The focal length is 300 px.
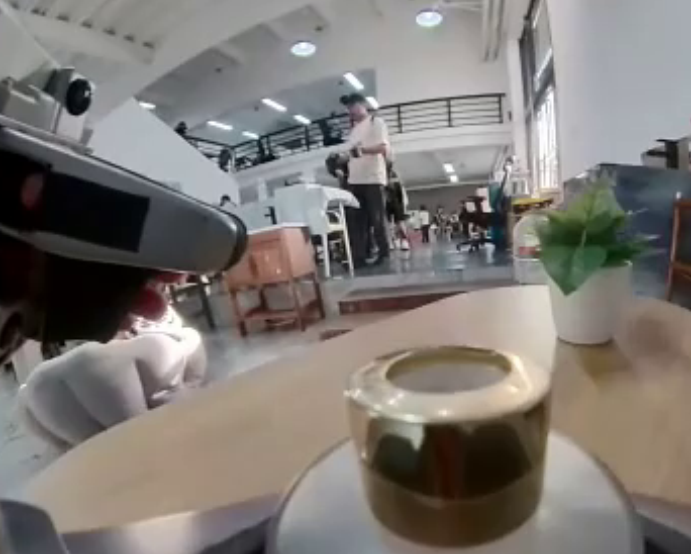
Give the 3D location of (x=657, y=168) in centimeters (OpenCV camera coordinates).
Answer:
(102.7, -45.6, 69.8)

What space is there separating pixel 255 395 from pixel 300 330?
2.15 m

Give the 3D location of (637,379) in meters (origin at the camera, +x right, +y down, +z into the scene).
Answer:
(0.267, 0.089, 0.186)

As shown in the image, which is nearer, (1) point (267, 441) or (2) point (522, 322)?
(1) point (267, 441)

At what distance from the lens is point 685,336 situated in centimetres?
22.7

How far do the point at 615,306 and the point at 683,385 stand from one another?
0.12 metres

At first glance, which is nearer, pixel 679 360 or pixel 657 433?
pixel 657 433

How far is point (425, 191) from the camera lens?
20.127 ft

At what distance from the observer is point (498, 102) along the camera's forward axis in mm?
5412

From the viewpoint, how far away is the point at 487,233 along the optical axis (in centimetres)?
391.7

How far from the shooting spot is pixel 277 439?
25.7 centimetres

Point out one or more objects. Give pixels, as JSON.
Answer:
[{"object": "gold knob", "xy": [449, 439]}]

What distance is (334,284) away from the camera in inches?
105.70

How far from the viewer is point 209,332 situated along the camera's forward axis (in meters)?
3.15

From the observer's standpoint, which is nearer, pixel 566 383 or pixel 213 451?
pixel 566 383

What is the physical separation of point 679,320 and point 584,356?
9.27 inches

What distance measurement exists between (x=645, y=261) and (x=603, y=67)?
6.036 feet

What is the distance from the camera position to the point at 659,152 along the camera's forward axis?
0.84 meters
